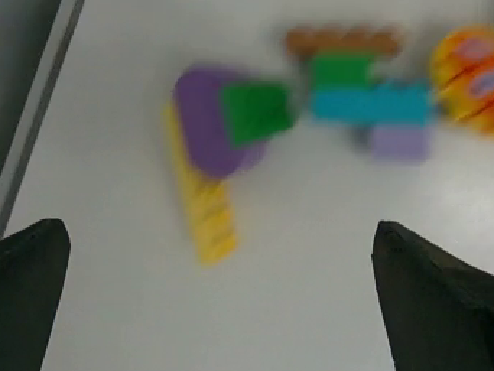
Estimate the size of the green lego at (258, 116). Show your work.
Physical size ≈ 3.4 cm
Opposite edges: (252, 83), (263, 139)
Apparent size = √((263 − 252)² + (139 − 83)²) = 57 px
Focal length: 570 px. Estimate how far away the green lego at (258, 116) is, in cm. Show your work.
Distance from the camera = focal length × physical size ÷ apparent size = 570 × 3.4 ÷ 57 = 34.0 cm
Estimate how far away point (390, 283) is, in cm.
13.3
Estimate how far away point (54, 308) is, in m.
0.14
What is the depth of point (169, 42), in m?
0.36
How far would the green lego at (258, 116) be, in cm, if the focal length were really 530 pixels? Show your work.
Distance from the camera = focal length × physical size ÷ apparent size = 530 × 3.4 ÷ 57 = 31.6 cm
